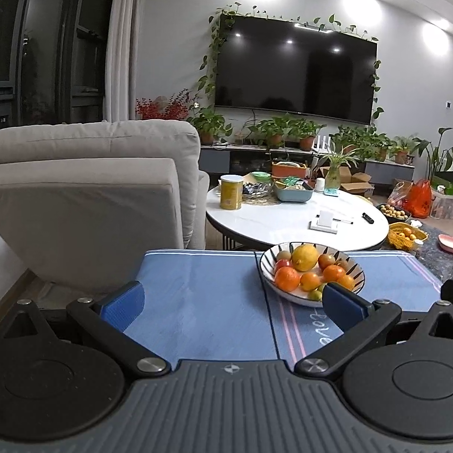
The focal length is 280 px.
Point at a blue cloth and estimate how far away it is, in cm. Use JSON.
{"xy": [210, 306], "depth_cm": 39.2}
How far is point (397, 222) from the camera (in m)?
1.059
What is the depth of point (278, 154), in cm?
249.4
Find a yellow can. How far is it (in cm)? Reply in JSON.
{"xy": [230, 199], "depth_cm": 104.3}
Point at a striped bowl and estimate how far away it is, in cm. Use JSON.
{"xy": [268, 261], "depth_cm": 47.6}
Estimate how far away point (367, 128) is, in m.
2.627
